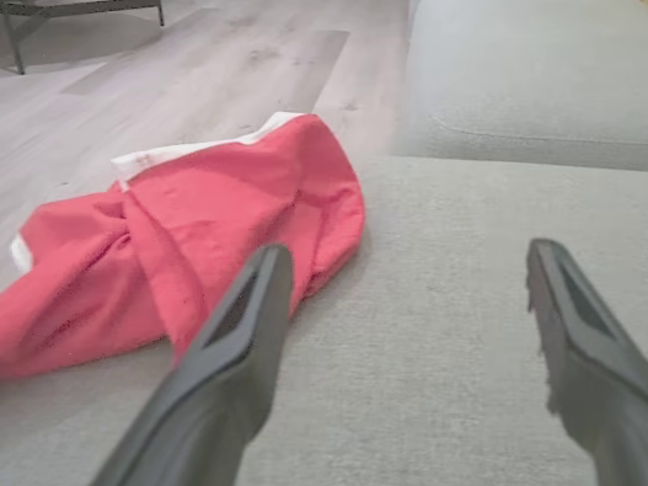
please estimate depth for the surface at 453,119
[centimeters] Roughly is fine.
In camera coordinates, the surface at 453,119 has a depth of 70 cm.
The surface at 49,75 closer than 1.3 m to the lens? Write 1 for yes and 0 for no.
0
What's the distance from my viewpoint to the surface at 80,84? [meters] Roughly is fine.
Seen from the camera, the surface at 80,84 lies at a depth of 1.83 m.
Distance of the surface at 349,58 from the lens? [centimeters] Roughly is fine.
From where the picture was taken, the surface at 349,58 is about 209 cm away.
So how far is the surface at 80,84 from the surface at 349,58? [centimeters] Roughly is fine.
A string stretched from the surface at 80,84 to the surface at 349,58 would measure 86 cm.
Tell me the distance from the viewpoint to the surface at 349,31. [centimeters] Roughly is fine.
From the lens, the surface at 349,31 is about 241 cm away.
